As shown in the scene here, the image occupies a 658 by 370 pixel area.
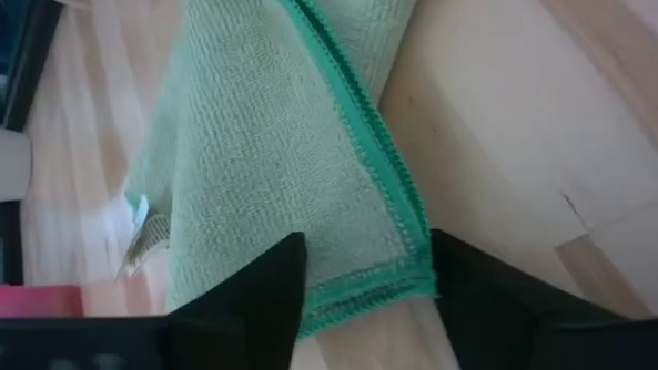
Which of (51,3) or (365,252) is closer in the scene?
(365,252)

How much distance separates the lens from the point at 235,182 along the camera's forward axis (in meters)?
0.133

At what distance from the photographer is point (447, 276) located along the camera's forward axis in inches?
3.49

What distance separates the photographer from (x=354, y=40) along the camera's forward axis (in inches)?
4.62

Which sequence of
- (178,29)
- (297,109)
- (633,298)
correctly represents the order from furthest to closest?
(178,29), (297,109), (633,298)

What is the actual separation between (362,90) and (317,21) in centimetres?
3.0

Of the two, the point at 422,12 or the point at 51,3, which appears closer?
the point at 422,12

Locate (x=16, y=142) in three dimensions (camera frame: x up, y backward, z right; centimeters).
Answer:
(5.7, -47.9, -42.0)

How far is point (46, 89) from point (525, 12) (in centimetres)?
54.4

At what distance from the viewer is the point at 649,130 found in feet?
0.251

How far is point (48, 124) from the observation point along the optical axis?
1.412 ft

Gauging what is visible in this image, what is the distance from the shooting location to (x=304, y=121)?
0.128 m

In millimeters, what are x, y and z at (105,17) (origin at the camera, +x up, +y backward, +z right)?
(147, -310, -194)

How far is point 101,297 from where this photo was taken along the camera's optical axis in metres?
0.289

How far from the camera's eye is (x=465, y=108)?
0.103 metres

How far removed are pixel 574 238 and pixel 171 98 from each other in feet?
0.592

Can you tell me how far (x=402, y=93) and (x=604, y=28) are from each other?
0.175ft

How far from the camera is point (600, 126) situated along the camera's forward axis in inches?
3.23

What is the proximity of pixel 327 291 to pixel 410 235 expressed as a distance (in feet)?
0.100

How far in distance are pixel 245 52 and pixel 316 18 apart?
3.5 centimetres

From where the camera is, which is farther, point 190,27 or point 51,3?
point 51,3

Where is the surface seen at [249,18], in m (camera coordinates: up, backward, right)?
(0.066, -0.140, -0.031)

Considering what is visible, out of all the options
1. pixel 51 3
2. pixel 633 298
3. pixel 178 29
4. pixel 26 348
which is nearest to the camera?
pixel 26 348
